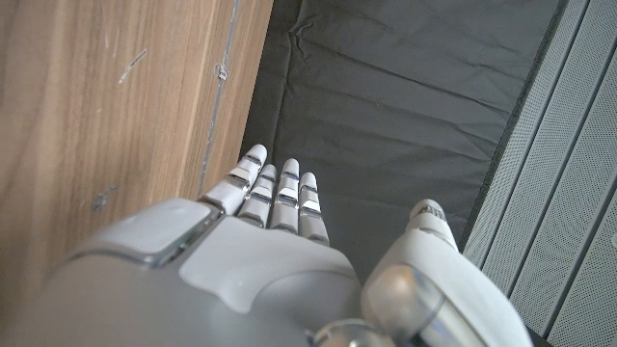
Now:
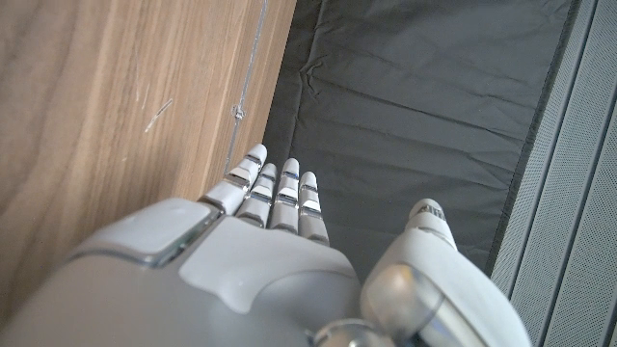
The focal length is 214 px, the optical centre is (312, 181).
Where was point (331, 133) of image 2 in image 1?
[320, 101]
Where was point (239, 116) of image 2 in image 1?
[223, 76]
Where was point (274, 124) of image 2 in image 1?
[262, 90]
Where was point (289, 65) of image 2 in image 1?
[277, 24]
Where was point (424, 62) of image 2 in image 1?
[419, 26]
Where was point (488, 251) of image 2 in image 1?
[466, 219]
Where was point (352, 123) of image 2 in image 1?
[342, 91]
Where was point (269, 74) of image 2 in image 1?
[255, 34]
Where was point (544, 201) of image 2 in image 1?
[524, 175]
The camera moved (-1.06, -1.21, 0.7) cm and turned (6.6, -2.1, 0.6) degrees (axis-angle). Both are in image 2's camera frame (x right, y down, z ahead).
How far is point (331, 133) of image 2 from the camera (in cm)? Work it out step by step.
Same point in image 1: (320, 101)
Lens distortion: small
With the camera's turn undone = (320, 101) rotated by (-6.6, 2.1, -0.6) degrees = (327, 128)
Disparity in y = 128 - 133 = -5 px, too small to triangulate
Depth ≈ 65.1 cm
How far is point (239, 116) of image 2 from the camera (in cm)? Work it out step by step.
Same point in image 1: (223, 76)
Lens distortion: small, but non-square pixels can throw off triangulation
Depth ≈ 36.3 cm
